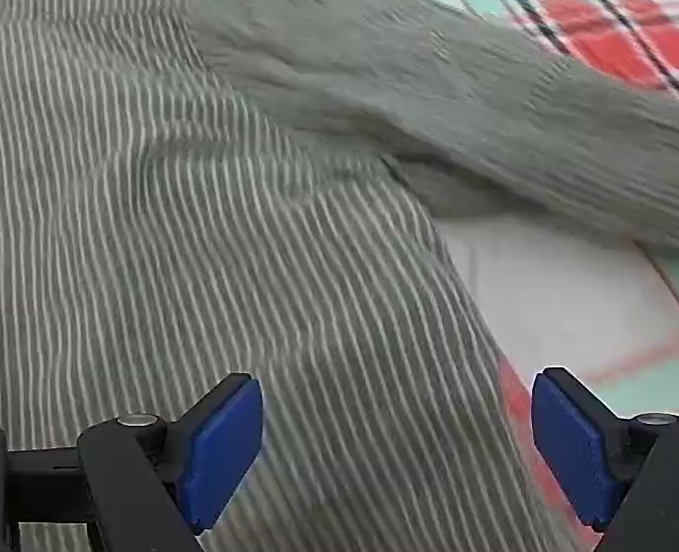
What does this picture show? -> Two gripper fingers with blue pads are held over grey fabric, part of it striped, lying on a colourful patterned cloth.
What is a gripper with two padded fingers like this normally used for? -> Grasping and moving objects
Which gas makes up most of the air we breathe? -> Nitrogen
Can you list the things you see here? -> Grey striped fabric, plain grey knit fabric, colourful patterned cloth, gripper fingers
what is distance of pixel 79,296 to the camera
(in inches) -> 8.2
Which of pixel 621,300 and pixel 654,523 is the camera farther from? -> pixel 621,300
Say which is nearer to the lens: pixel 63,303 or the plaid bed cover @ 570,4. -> pixel 63,303
